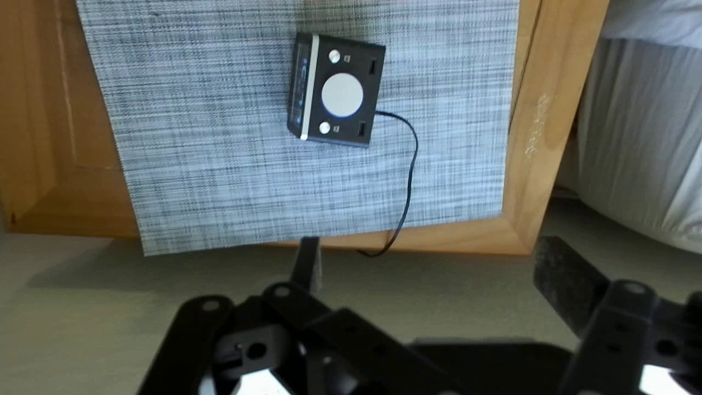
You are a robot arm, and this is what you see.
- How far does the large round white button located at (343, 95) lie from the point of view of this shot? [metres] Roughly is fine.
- Roughly 0.38 metres
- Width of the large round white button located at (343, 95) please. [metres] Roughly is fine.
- Roughly 0.04 metres
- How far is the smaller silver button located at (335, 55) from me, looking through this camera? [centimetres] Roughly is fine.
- Roughly 37 centimetres
